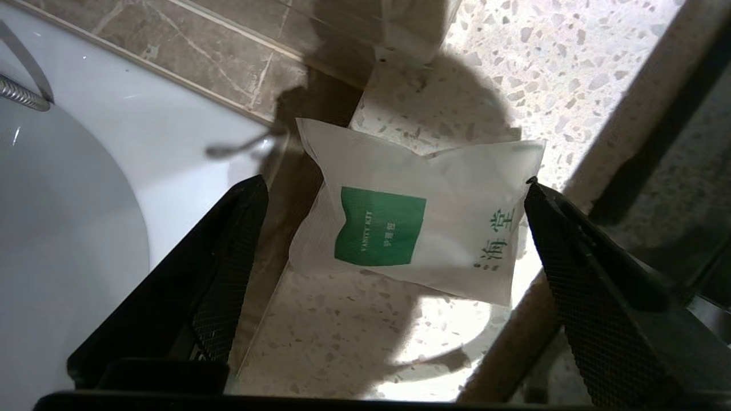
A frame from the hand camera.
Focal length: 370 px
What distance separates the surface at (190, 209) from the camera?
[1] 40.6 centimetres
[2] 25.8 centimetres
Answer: 1
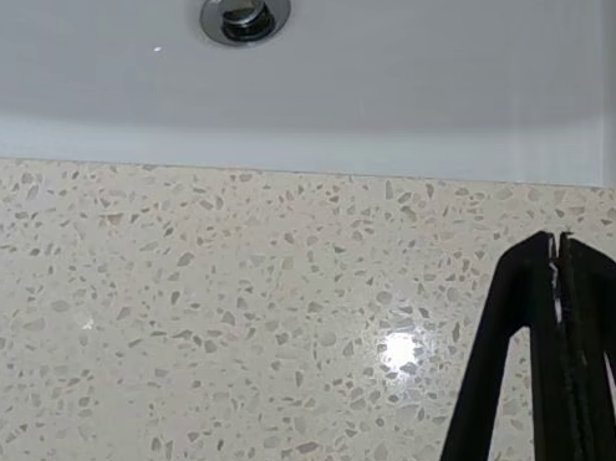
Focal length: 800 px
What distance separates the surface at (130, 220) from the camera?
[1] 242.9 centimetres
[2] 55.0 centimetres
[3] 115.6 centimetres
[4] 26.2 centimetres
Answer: 4
